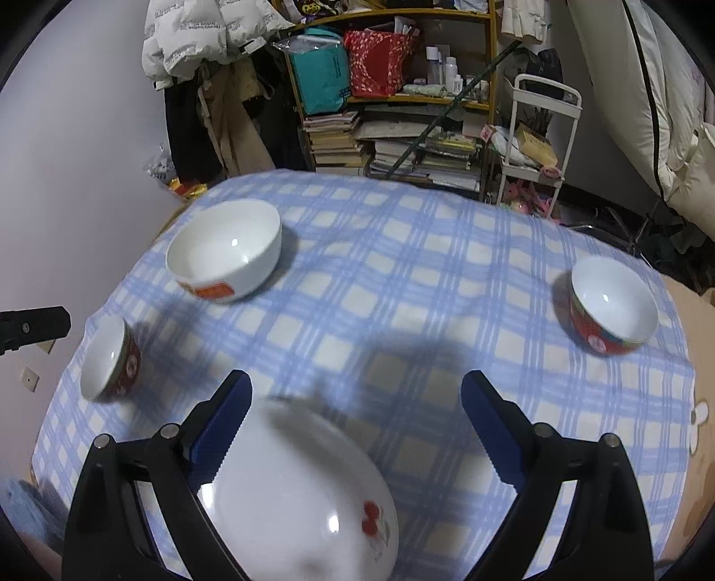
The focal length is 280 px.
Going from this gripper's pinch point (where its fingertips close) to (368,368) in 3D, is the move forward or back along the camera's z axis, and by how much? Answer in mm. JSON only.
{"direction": "forward", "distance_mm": 88}

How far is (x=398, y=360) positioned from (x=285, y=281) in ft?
0.465

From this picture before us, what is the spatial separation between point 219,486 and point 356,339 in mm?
176

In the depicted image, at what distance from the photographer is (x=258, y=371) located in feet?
0.721

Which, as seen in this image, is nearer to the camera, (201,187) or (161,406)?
(161,406)

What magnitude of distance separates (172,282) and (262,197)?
190 millimetres

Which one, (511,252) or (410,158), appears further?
(410,158)

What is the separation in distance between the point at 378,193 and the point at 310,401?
11.03 inches

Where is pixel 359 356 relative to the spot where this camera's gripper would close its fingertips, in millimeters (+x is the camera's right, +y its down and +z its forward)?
(1, 13, 95)

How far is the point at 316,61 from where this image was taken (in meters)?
0.600

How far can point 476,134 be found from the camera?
2.470 feet

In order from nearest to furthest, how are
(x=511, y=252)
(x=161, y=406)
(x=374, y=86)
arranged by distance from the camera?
(x=161, y=406) → (x=511, y=252) → (x=374, y=86)

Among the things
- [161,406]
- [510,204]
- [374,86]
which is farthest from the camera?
[510,204]

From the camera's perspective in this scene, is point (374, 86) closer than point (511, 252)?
No

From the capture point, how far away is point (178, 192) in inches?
34.84

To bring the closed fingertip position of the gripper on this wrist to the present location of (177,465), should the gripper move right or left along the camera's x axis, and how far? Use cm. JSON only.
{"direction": "left", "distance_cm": 4.7}

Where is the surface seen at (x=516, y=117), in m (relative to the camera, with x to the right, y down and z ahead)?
(0.526, -0.587, 0.648)

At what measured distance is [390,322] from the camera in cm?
23.9

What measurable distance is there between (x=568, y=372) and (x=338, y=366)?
204mm

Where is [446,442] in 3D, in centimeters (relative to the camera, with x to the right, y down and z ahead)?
(6.5, 10.6, 17.3)

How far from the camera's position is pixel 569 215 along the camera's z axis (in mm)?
849

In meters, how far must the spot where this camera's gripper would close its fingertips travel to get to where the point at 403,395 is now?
0.087

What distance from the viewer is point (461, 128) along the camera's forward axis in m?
0.772

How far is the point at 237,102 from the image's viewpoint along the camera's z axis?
734mm

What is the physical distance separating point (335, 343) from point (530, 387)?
17.0 cm

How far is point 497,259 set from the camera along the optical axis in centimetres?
26.5

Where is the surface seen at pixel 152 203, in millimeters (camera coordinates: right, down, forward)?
(-869, -398, 885)
